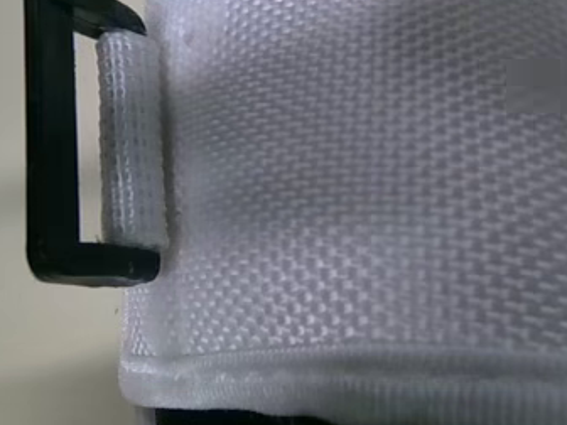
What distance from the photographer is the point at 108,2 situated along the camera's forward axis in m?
0.08

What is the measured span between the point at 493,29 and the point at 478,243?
0.99 inches

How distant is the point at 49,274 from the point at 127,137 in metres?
0.02

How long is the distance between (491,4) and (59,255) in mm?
56

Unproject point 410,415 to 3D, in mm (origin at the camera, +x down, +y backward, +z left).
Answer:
(21, -70, -13)

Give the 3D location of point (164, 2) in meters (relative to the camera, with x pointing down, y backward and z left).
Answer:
(-0.027, -0.085, 0.015)

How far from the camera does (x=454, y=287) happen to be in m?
0.07

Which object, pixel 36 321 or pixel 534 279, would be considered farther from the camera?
pixel 36 321

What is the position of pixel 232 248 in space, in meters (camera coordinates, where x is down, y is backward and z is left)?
(0.004, -0.080, 0.006)

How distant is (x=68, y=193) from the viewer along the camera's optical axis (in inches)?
2.94

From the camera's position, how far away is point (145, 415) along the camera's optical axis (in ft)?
0.29

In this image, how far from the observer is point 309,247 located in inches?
3.02

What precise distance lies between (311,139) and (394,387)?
29 mm

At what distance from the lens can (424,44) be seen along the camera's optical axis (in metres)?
0.07

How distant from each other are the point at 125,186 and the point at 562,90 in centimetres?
5.3

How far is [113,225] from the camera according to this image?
0.261 ft

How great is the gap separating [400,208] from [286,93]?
0.02 meters

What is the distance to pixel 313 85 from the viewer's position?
0.08 m

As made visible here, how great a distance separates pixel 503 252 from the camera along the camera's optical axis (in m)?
0.07

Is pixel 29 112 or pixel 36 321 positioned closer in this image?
pixel 29 112

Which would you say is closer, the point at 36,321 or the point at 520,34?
the point at 520,34
